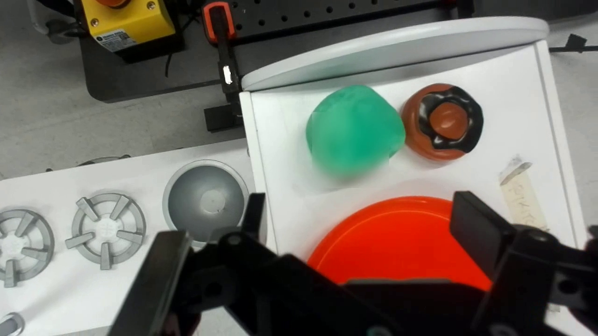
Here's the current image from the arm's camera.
Operator: Set the gripper width for the soft-looking green ball at <356, 129>: how wide is it?
Robot: 6.3 centimeters
Operator: How far do you reckon the soft-looking green ball at <356, 129> is from the shallow orange-red dish at <391, 243>?
Robot: 10.5 centimeters
Operator: Which one is farther, camera-wise: the shallow orange-red dish at <391, 243> or the soft-looking green ball at <356, 129>?
Robot: the shallow orange-red dish
